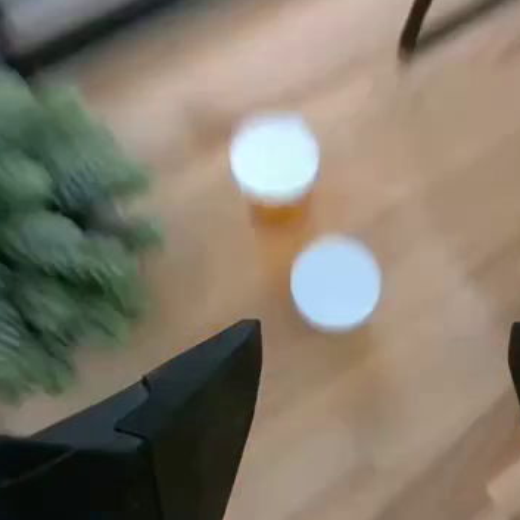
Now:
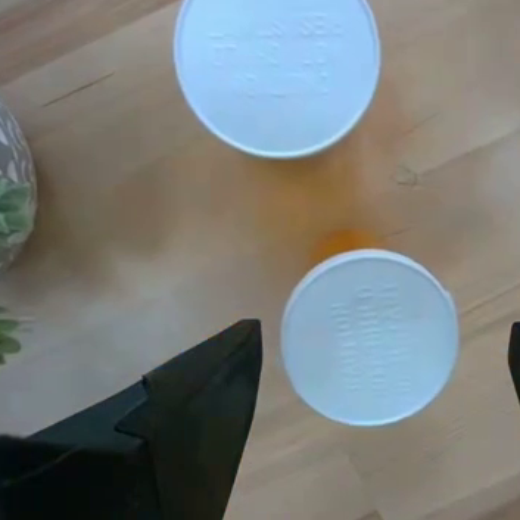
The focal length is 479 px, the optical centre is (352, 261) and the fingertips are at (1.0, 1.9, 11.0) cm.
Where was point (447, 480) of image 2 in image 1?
[408, 429]
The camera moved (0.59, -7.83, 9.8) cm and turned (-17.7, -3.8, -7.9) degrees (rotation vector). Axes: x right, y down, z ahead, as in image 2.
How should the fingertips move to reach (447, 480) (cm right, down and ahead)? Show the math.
Same point in image 1: (408, 429)
Lens distortion: small
With the camera's turn undone = (408, 429) rotated by (17.7, 3.8, 7.9) degrees = (424, 284)
Parallax in y = 284 − 480 = -196 px
Pixels from centre = 284 − 261 = 23 px
Depth = (focal length × move down − pixels from centre × move ahead) / parallax = (479 × (-7.83) − 23 × 9.8) / (-196) = (-3750.57 − 225.4) / (-196) = -3975.97 / (-196) = 20.3 cm
Right of the camera = (x − centre x) × depth / focal length = (447 − 352) × 20.3 / 479 = 4.0 cm
Down from the camera = (y − centre y) × depth / focal length = (480 − 261) × 20.3 / 479 = 9.3 cm
From the fingertips = (right, down, depth) − fingertips = (4.0, 9.3, 20.3) − (1.0, 1.9, 11.0) = (3.0, 7.4, 9.3) cm
Between the fingers? no
